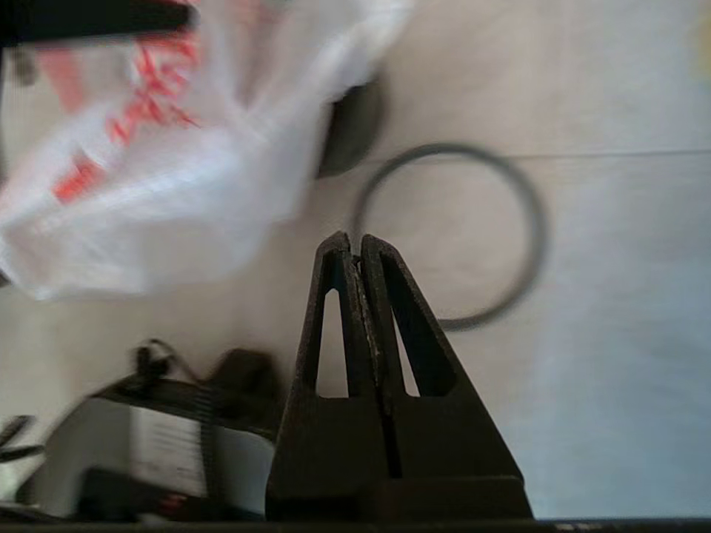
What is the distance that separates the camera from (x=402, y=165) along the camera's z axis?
2.070 ft

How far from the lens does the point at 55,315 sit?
33.24 inches

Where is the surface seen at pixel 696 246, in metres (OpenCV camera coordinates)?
(0.394, -0.024, 0.571)

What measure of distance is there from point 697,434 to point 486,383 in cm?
25.4

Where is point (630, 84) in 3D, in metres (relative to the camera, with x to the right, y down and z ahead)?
(0.309, -0.206, 0.552)

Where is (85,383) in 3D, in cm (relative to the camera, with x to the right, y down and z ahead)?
(-50.5, 22.0, 84.8)

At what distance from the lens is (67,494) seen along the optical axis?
0.574 meters

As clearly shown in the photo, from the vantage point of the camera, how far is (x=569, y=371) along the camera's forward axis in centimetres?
63.4

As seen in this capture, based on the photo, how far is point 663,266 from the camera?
1.916ft

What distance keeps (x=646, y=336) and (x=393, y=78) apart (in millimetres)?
451

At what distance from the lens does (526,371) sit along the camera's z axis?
648 millimetres

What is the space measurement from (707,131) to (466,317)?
13.40 inches

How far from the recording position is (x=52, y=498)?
22.39 inches

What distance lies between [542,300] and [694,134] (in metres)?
0.247

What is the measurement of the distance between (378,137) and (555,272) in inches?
11.21

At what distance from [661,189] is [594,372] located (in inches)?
9.38

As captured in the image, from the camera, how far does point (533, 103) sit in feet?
1.902

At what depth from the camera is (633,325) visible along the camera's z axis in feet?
1.989
